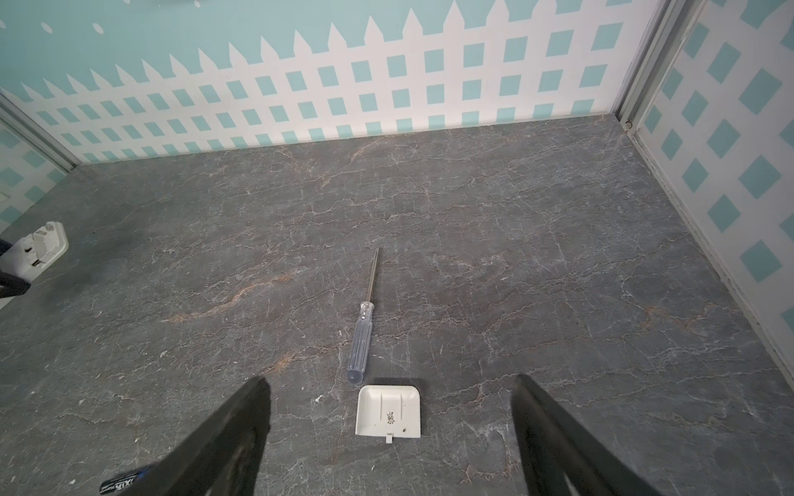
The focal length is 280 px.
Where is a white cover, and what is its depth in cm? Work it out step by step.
Position in the image: (388, 412)
Edges: (356, 413), (420, 415)
Size in the image = sqrt((420 - 356)^2 + (415 - 413)^2) = 64 px
Physical size: about 5.6 cm
Depth = focal length * physical size / size in the image = 280 * 5.6 / 64 = 24.5 cm
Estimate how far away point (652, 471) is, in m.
0.197
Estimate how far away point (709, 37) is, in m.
0.324
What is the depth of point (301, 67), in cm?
47.4
